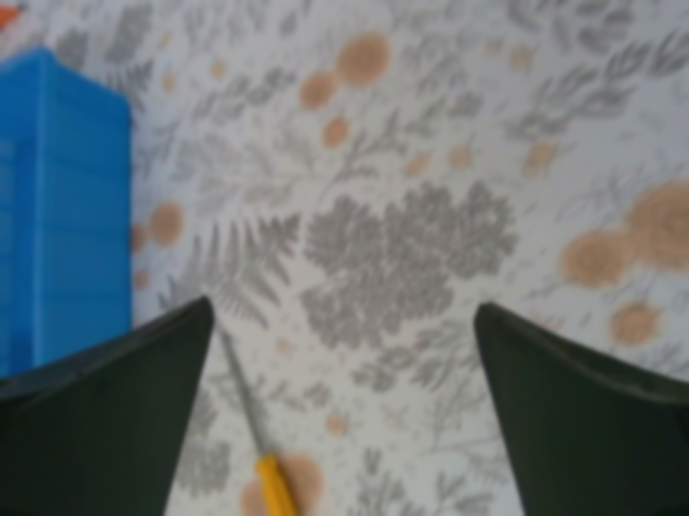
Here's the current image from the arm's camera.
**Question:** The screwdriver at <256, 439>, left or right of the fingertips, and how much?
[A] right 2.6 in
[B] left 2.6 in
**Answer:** [B] left 2.6 in

